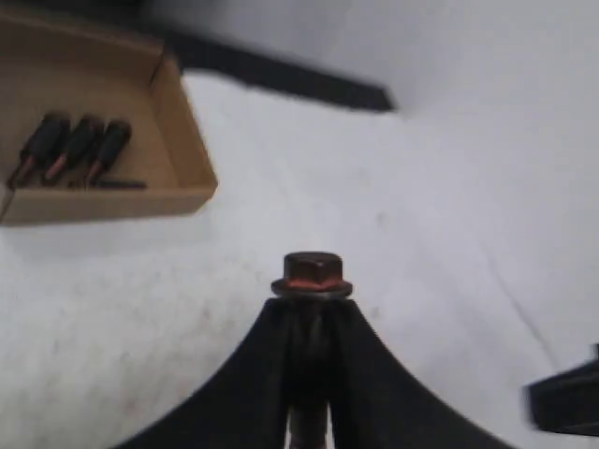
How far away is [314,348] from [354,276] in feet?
1.37

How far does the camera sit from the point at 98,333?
1.026ft

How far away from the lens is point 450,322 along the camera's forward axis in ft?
1.91

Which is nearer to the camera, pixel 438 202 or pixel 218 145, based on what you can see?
pixel 218 145

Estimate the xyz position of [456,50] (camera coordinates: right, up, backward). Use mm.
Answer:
(246, 245, -736)

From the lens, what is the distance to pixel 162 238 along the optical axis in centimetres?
38.4

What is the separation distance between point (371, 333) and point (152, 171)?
0.35 meters

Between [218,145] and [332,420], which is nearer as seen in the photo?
[332,420]

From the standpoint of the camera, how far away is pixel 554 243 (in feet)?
2.16

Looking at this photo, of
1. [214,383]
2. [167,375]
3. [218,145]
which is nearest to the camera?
[214,383]

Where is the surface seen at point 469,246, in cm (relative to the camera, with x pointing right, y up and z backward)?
(26.6, -6.6, -73.3)

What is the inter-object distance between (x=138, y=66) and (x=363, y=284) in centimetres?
32.4

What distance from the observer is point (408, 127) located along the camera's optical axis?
2.691ft

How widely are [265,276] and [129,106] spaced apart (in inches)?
8.08

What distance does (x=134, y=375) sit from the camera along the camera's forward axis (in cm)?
31.2

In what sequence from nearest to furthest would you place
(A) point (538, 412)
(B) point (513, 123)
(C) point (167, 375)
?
(A) point (538, 412), (C) point (167, 375), (B) point (513, 123)

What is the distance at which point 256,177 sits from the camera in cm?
50.4

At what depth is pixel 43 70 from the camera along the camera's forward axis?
0.40 m

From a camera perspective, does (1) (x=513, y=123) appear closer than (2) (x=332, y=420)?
No

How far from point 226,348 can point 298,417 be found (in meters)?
0.27

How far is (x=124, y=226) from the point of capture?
36.9 centimetres

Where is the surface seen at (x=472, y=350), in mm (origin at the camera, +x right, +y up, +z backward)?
(212, -180, -575)

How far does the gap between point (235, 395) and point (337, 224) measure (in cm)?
47.8
